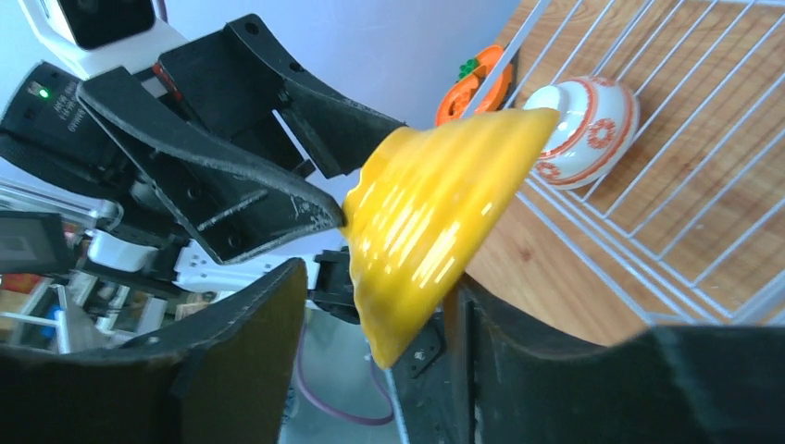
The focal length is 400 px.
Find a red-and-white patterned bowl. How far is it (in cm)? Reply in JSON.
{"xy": [595, 102], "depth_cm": 33.8}
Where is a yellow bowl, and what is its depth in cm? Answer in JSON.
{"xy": [442, 175], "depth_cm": 11.9}
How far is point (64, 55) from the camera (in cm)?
18.3
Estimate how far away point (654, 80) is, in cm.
37.4
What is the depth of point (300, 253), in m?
0.52
